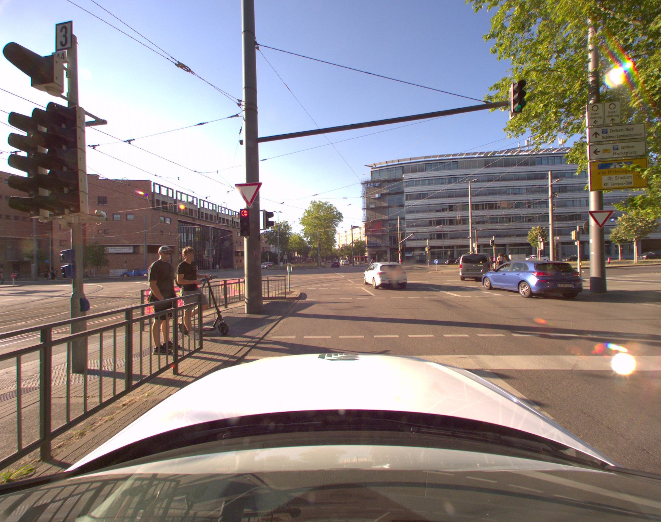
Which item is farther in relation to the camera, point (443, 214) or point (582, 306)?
point (443, 214)

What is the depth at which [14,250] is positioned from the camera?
169 ft

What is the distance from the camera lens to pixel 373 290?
42.0 ft

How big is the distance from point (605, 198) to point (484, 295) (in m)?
74.3

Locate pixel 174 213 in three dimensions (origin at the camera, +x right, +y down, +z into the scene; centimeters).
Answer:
(-3907, -1103, 6008)

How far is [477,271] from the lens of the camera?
52.0 ft

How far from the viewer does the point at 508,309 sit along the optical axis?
751 centimetres

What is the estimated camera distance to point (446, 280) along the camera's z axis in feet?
57.2

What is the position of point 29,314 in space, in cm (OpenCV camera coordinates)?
(-1107, 197, 895)

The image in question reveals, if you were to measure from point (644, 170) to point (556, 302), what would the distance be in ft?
22.9

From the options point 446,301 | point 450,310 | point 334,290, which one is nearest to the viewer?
point 450,310

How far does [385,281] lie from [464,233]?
5383cm

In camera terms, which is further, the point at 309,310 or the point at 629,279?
the point at 629,279

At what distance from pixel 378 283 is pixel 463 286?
5104 mm

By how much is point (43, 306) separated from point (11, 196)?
222 feet

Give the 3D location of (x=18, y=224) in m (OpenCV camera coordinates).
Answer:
(-65.49, -7.07, 51.15)

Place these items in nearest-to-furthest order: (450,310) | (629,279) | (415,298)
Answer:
(450,310)
(415,298)
(629,279)

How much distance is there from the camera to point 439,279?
17.6 m

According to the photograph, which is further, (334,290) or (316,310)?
(334,290)

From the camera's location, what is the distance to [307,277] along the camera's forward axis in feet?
79.2

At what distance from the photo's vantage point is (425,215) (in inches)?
2328

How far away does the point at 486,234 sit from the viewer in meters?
57.6

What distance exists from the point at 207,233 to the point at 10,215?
35443 millimetres
